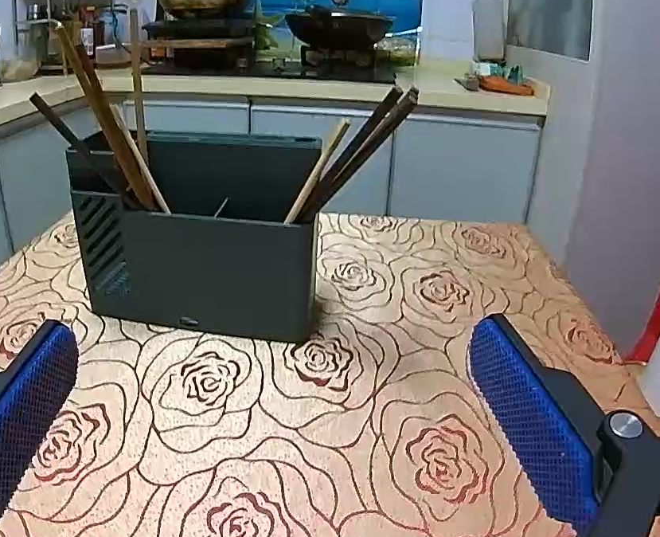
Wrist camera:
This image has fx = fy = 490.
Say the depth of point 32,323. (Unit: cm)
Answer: 40.4 cm
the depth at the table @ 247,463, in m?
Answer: 0.305 m
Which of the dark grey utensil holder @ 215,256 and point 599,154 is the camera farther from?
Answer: Point 599,154
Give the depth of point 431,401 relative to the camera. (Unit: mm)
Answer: 368 mm
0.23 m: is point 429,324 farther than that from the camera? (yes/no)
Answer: Yes
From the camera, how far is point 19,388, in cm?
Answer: 8.2 cm
